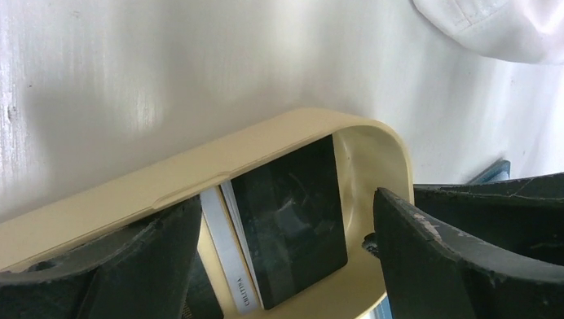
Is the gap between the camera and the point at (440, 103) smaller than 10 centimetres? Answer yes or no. no
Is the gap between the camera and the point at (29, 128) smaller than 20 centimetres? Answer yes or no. yes
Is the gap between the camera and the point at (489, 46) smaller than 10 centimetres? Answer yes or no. no
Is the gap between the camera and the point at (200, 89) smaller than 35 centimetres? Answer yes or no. yes
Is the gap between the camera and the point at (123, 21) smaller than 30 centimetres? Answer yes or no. yes
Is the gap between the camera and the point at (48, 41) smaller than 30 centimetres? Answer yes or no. yes
